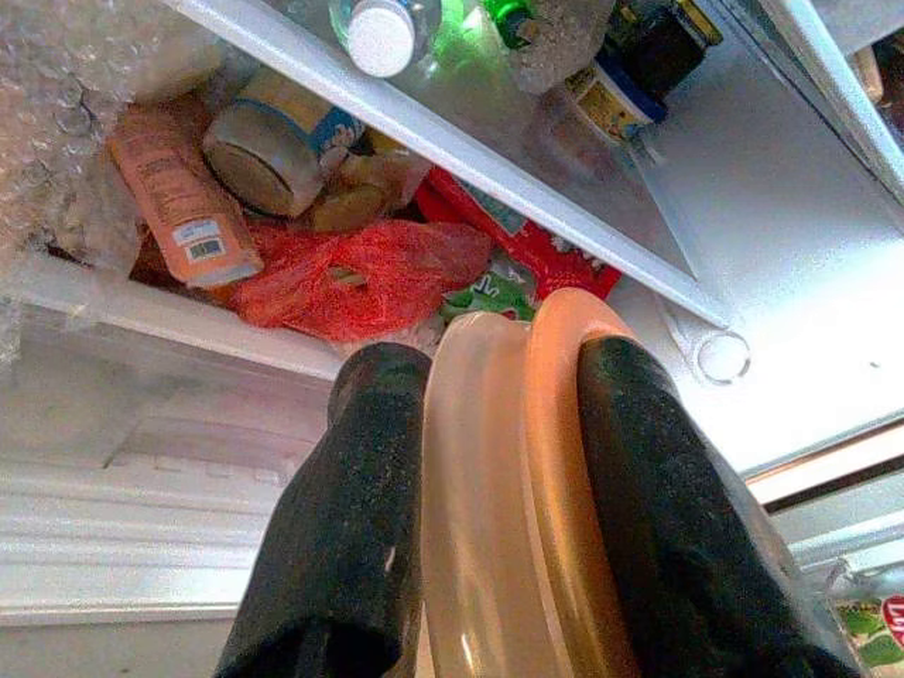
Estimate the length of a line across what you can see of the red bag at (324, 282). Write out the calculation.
Actual span: about 17.7 cm
Endpoints: (237, 285), (477, 277)
Span in the image = sqrt((477 - 237)^2 + (285 - 277)^2) = 240 px
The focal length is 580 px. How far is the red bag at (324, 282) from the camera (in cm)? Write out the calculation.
Depth = focal length * actual span / span in the image = 580 * 17.7 / 240 = 42.8 cm
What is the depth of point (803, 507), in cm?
43.2
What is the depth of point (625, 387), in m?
0.079
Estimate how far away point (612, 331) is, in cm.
11.1
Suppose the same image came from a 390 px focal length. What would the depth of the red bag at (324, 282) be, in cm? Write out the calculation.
Depth = focal length * actual span / span in the image = 390 * 17.7 / 240 = 28.8 cm
